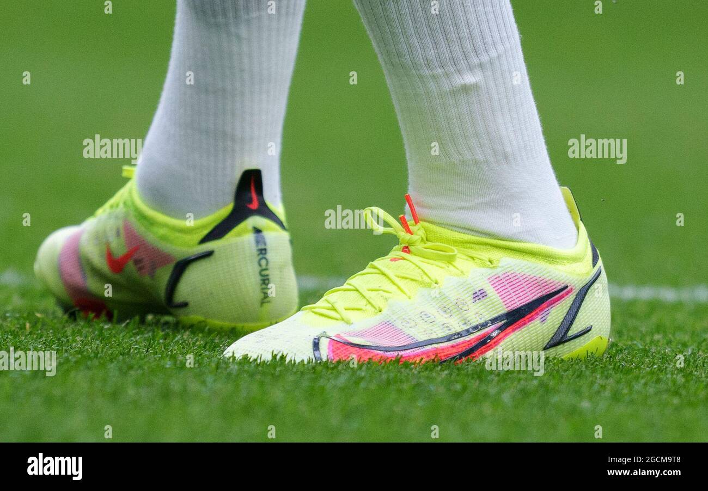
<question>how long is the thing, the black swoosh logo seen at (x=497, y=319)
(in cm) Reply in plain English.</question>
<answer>The estimate for the length of the black swoosh logo seen at (x=497, y=319) is 19 cm.</answer>
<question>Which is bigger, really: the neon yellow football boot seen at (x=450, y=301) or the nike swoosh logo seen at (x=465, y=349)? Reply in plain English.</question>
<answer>Of the neon yellow football boot seen at (x=450, y=301) and the nike swoosh logo seen at (x=465, y=349), the bigger one in real life is the neon yellow football boot.</answer>
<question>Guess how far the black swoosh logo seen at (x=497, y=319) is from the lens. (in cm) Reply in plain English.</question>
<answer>In camera coordinates, the black swoosh logo seen at (x=497, y=319) has a depth of 99 cm.</answer>
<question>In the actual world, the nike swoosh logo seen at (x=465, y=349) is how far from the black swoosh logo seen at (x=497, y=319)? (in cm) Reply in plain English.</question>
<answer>The distance separating the nike swoosh logo seen at (x=465, y=349) and the black swoosh logo seen at (x=497, y=319) is roughly 3 cm.</answer>
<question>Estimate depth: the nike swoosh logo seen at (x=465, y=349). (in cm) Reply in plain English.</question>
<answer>In camera coordinates, the nike swoosh logo seen at (x=465, y=349) has a depth of 97 cm.</answer>
